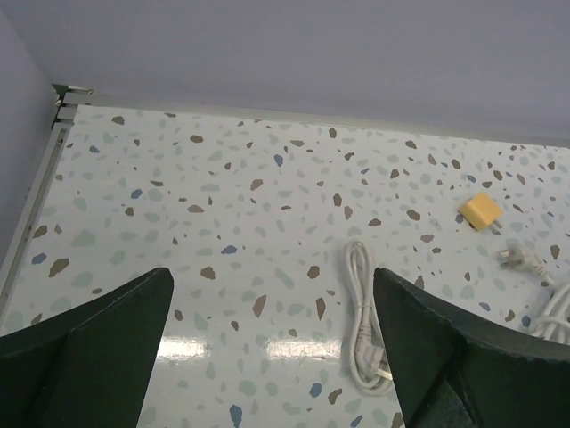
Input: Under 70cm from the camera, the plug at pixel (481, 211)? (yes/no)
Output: Yes
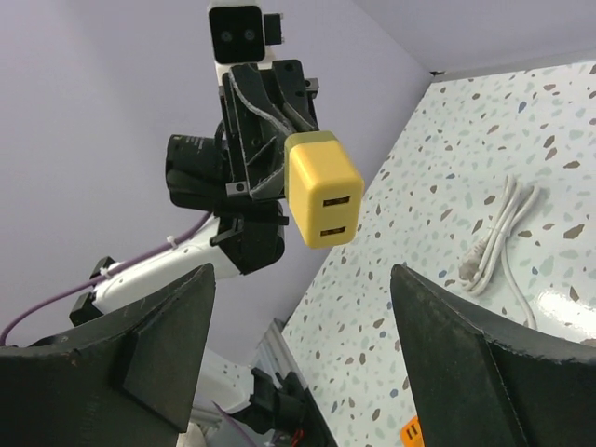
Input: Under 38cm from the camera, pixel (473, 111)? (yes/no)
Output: No
